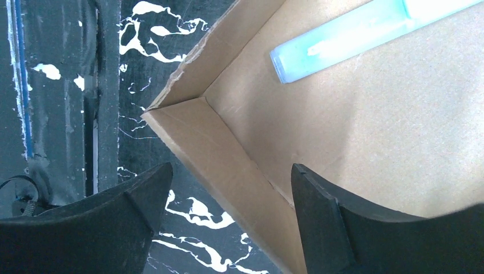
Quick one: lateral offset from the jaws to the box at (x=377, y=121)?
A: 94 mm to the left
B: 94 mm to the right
B
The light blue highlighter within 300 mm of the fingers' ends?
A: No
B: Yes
B
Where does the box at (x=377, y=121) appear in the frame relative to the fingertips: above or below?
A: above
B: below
A
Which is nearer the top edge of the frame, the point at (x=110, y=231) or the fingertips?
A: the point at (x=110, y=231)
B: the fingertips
B
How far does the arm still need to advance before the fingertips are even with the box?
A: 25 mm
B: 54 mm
A
